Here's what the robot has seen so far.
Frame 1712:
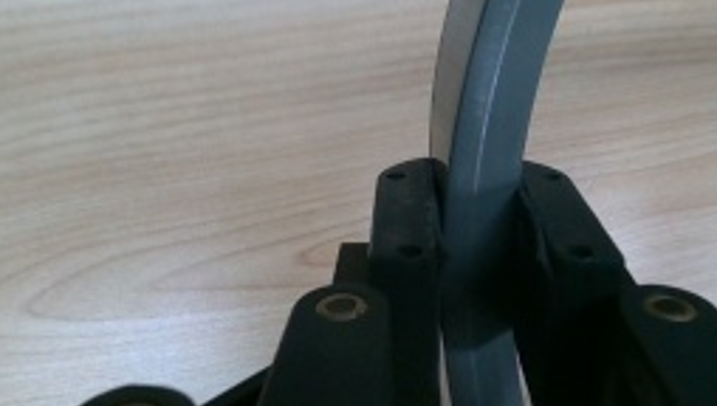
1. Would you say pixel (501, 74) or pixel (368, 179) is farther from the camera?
Pixel (368, 179).
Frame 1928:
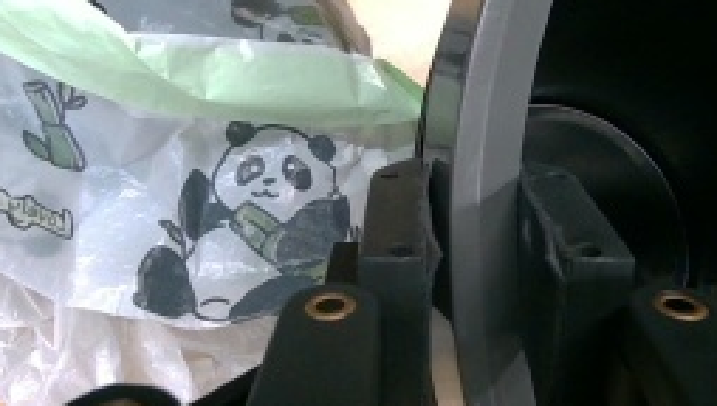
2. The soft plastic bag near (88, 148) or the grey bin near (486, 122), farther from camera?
The soft plastic bag.
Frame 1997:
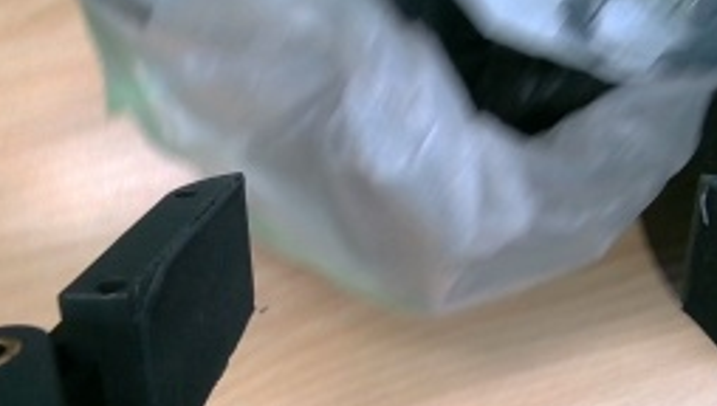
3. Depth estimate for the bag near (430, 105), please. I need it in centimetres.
18.3 cm.
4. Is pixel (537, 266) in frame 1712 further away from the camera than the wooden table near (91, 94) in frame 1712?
No.
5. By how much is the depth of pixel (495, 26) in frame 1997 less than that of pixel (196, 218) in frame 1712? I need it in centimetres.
5.3 cm.
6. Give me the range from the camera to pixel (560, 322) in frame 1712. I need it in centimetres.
7.6 cm.
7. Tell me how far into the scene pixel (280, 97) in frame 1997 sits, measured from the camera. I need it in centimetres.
21.5 cm.
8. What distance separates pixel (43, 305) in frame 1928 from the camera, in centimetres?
20.9 cm.
